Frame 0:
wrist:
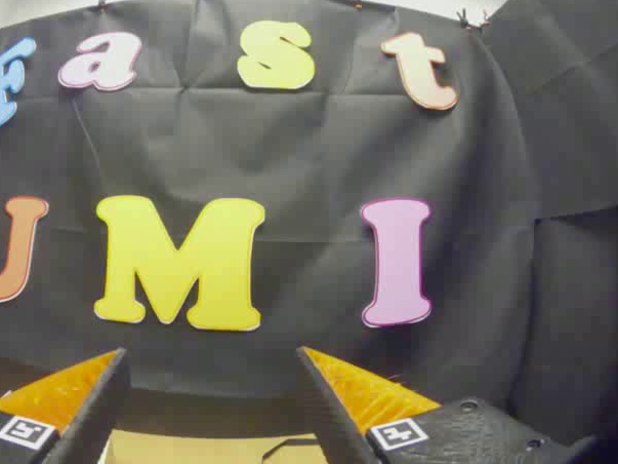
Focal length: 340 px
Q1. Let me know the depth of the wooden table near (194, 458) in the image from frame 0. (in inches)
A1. 22.6 inches

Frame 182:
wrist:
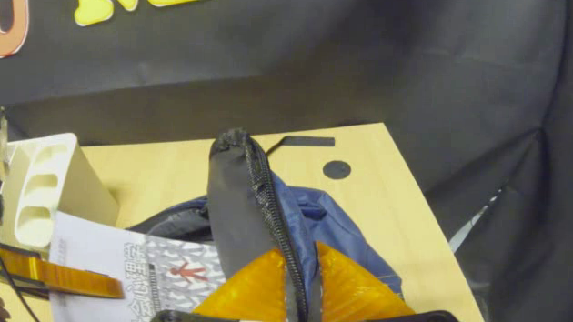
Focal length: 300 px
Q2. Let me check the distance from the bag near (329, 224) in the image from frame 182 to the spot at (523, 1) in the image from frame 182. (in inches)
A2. 24.4 inches

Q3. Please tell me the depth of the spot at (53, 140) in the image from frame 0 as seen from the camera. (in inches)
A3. 24.0 inches

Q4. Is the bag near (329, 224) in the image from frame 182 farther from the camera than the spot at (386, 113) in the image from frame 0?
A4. no

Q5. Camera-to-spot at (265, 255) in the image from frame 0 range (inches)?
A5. 26.1 inches

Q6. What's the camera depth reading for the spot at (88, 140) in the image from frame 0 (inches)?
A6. 24.5 inches

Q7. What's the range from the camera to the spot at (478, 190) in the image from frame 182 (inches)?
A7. 27.6 inches

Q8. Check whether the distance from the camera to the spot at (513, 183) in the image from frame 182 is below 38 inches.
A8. yes

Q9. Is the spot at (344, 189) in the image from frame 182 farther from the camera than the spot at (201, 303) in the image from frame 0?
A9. no

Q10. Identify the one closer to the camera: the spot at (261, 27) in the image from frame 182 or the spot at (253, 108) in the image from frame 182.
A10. the spot at (261, 27) in the image from frame 182

